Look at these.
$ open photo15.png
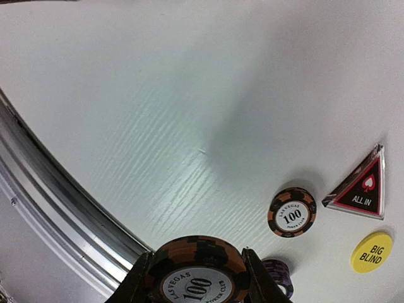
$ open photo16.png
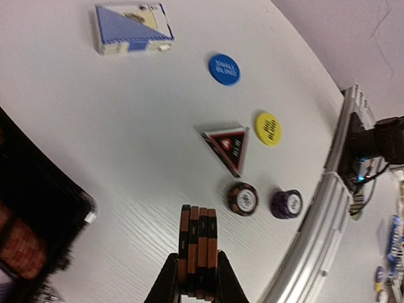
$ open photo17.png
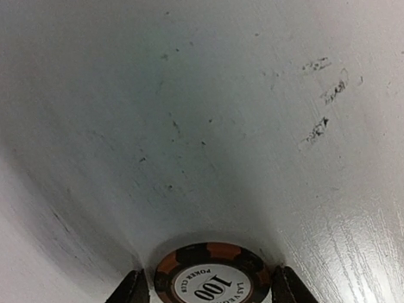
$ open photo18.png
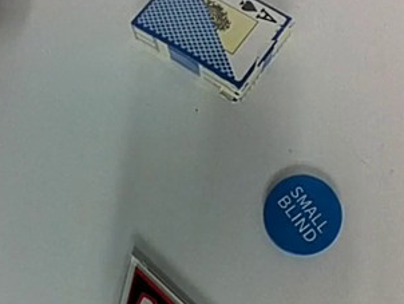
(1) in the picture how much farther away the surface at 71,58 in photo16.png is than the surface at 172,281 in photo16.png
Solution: 15 cm
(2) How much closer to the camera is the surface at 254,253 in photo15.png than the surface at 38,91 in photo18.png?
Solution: 23 cm
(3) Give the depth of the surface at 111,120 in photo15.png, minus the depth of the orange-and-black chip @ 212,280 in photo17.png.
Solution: 9 cm
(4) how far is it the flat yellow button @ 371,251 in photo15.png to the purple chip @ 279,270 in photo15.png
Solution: 10 cm
